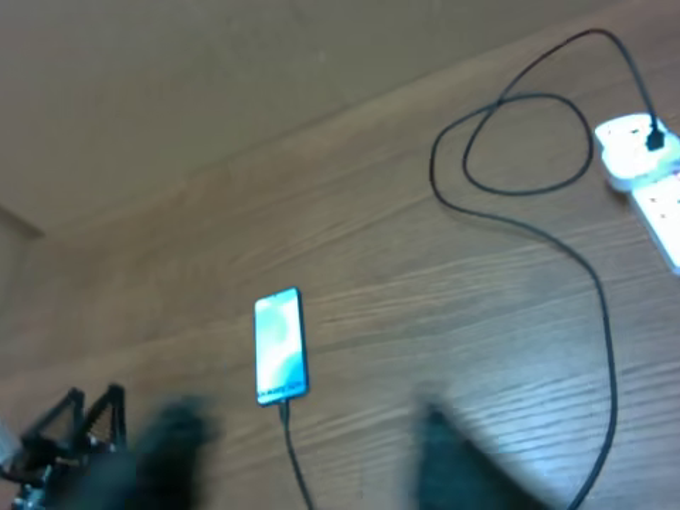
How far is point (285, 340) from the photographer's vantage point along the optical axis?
0.632 m

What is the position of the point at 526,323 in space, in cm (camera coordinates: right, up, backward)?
(20.5, -7.6, -52.0)

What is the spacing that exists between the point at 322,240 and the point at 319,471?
324 mm

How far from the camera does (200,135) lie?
0.876m

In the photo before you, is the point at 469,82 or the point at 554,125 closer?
the point at 554,125

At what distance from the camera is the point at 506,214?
0.599 metres

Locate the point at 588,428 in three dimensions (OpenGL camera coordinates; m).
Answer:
(0.236, -0.165, -0.449)

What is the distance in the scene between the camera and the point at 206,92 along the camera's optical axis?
2.633 feet

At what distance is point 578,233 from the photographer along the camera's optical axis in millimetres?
548

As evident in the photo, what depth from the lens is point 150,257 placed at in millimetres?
863

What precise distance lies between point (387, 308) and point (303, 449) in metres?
0.202

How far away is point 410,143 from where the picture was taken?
730 millimetres

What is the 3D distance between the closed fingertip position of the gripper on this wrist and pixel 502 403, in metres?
0.449

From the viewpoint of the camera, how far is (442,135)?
71.0 centimetres

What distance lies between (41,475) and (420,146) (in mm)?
633

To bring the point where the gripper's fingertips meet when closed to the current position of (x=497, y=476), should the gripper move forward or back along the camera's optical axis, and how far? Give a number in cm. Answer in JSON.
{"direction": "back", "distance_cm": 3.2}

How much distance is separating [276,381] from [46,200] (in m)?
0.764

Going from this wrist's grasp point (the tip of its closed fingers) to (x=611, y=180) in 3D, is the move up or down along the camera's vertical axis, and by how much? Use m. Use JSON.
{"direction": "up", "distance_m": 0.118}

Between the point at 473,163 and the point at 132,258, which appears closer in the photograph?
the point at 473,163

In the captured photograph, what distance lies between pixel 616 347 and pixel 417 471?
238 millimetres

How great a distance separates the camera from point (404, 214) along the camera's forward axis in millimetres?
666

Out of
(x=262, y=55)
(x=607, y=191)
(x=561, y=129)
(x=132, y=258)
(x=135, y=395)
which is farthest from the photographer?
(x=132, y=258)

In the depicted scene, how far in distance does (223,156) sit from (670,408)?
0.802 meters

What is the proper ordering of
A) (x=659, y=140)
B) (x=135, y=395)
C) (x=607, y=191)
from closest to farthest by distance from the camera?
(x=659, y=140), (x=607, y=191), (x=135, y=395)

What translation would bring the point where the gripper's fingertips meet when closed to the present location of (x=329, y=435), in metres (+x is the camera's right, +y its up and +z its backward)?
(-0.007, -0.180, -0.451)

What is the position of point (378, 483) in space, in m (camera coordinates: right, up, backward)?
(0.041, -0.247, -0.498)
